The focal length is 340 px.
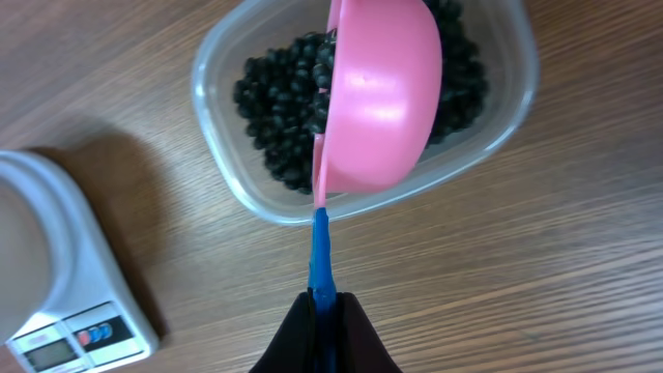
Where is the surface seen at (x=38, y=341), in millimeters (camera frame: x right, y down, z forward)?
(-273, 147, 315)

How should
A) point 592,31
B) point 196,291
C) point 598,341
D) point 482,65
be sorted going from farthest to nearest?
point 196,291 > point 598,341 > point 592,31 > point 482,65

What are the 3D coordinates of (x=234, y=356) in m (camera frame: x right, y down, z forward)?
(-0.082, 0.150, 0.293)

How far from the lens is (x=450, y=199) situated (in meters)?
0.23

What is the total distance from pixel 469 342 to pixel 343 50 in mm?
235

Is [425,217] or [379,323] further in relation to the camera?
[379,323]

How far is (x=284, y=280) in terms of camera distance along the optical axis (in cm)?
26.9

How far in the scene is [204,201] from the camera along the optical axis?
10.79 inches

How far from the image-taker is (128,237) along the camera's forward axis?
0.30 m

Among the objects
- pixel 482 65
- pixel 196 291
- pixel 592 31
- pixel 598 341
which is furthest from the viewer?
pixel 196 291

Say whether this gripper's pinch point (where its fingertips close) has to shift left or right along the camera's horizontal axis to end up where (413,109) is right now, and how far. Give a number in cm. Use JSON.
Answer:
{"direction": "right", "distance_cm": 2.6}

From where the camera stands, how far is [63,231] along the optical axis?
0.27 meters

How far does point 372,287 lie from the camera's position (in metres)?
0.25

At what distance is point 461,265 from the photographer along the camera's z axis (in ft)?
0.77

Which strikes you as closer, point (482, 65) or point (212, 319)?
point (482, 65)

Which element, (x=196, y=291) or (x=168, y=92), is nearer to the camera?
(x=168, y=92)

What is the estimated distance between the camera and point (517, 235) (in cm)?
22.4

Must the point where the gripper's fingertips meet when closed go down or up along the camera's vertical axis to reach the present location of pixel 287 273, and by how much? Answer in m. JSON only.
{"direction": "down", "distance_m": 0.034}

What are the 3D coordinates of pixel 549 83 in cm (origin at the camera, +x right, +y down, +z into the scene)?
(13.6, -6.3, 20.5)

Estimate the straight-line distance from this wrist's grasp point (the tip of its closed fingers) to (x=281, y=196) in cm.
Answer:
11.0

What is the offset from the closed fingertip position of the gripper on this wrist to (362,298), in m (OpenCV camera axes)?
(0.026, 0.052, 0.162)

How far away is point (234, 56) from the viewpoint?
7.35 inches

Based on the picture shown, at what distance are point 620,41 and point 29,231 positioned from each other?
414mm

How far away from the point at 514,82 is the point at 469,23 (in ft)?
0.17

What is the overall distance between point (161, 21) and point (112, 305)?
0.24 meters

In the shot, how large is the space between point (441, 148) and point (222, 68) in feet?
0.42

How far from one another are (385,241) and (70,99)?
292 millimetres
